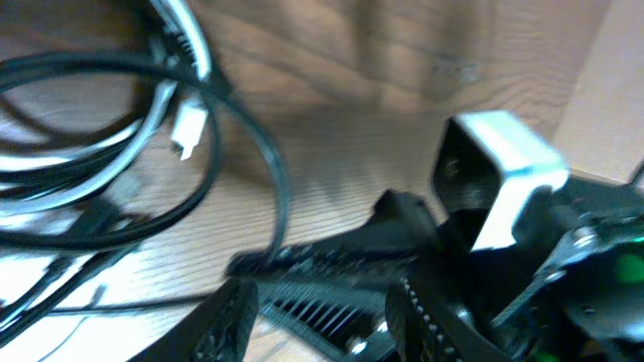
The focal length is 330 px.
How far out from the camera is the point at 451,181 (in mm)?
131

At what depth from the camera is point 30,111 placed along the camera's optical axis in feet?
0.360

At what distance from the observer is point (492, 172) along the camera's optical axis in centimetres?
10.5

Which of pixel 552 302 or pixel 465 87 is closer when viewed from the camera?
pixel 552 302

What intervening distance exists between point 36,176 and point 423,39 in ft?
0.804

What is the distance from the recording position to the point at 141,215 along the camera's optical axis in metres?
0.149

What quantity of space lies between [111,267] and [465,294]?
0.512 feet

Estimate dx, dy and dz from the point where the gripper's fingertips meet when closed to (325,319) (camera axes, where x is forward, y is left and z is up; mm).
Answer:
(40, -1, -24)

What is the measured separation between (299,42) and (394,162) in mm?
145

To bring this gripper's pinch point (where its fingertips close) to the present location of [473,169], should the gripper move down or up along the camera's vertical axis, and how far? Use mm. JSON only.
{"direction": "up", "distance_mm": 38}

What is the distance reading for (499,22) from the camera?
0.324 m

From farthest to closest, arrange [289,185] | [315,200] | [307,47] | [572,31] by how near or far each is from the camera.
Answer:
1. [572,31]
2. [315,200]
3. [289,185]
4. [307,47]

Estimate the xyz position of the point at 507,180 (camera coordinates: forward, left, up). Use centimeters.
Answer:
(9.9, -5.6, 0.0)

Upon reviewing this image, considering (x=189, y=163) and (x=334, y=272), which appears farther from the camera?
(x=189, y=163)

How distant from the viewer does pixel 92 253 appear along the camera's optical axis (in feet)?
0.455

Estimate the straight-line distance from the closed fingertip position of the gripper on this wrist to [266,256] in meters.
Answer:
0.041

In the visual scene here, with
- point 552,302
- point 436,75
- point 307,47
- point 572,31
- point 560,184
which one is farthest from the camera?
point 572,31

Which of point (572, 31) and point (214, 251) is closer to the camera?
point (214, 251)

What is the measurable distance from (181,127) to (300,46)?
2.98 inches

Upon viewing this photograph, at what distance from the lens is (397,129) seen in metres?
0.268

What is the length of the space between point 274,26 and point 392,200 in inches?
4.13

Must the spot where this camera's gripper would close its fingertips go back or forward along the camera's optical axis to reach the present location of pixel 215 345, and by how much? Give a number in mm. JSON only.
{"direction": "back", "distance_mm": 24}

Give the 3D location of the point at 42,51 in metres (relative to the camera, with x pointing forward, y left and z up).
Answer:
(0.106, 0.093, 0.043)

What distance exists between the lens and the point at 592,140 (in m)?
0.631

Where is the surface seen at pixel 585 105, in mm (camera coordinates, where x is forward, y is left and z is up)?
(635, -512, 150)

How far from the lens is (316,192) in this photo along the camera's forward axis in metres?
0.227

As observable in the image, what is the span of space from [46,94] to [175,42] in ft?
0.156
